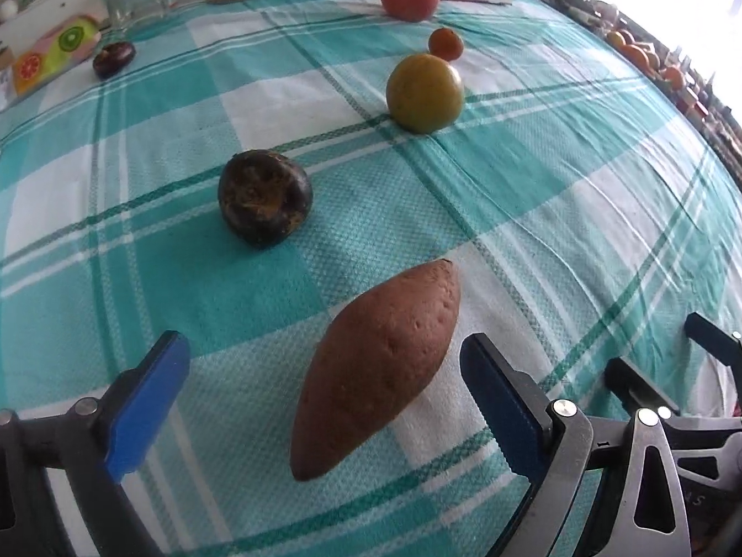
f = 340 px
Between the yellow-green round fruit located at (424, 90) and the dark purple fruit located at (264, 193), the one closer to the camera is the dark purple fruit.
The estimated width of the dark purple fruit located at (264, 193) is 43 mm.
Seen from the camera, the small orange fruit located at (445, 43) lies at a depth of 251 mm.
